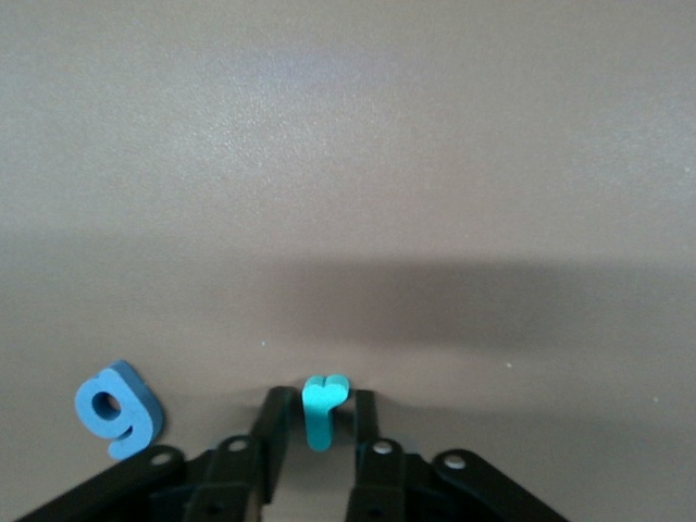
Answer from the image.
Can you estimate how far the surface at (468, 432) is from the surface at (551, 59)?
13.5 cm
Can you estimate how far the surface at (20, 260) is from the surface at (63, 211)?
2.6 cm
Can you estimate how far the surface at (669, 156) is from the surface at (99, 293)?
20.9 cm
Estimate depth: the surface at (468, 432).
15.7 cm
Let me know the depth of the surface at (20, 260).
15.6 cm
